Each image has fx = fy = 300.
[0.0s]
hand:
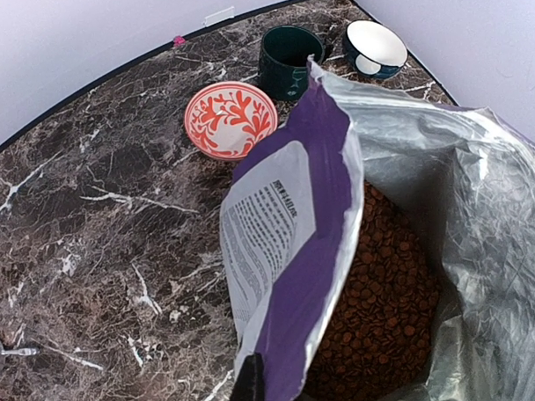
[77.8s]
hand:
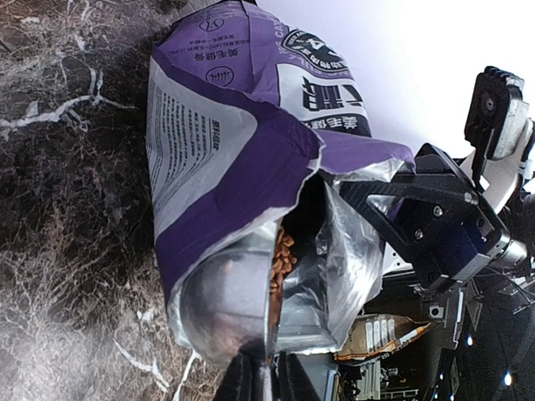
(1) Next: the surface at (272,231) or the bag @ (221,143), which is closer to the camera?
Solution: The surface at (272,231).
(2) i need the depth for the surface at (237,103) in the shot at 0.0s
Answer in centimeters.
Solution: About 39.8 cm.
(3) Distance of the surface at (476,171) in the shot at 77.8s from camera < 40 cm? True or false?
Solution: True.
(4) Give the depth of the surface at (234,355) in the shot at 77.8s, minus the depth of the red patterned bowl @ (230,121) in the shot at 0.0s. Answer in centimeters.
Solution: -31.1 cm.
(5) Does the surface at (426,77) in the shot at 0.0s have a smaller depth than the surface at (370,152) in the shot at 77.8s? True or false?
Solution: False.
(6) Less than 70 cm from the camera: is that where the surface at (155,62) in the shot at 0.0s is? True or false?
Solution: True.
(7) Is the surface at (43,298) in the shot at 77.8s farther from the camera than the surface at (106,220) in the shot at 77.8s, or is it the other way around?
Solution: The surface at (106,220) in the shot at 77.8s.
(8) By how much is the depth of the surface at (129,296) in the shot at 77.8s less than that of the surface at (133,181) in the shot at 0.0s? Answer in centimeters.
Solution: 18.1 cm.
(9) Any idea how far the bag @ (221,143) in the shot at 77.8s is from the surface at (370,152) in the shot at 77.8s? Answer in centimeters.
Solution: About 7.0 cm.
